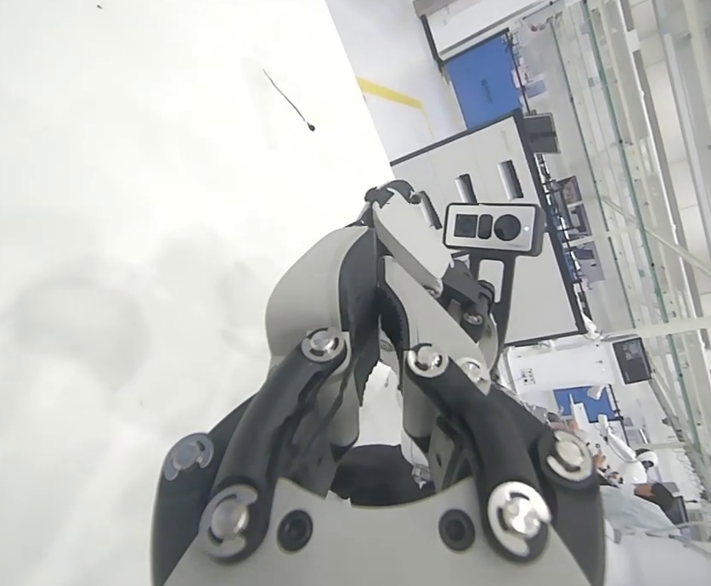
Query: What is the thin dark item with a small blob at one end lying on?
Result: It is lying on the large white surface.
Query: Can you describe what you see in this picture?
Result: My black and light grey gripper is in front of a large, mostly bare white surface, with a bright, busy indoor workspace tilted on the right.
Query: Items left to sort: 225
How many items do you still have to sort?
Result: I still have 225 items to sort.
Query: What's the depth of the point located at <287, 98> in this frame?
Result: 0.416 m
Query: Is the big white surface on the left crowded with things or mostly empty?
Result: It is mostly empty.
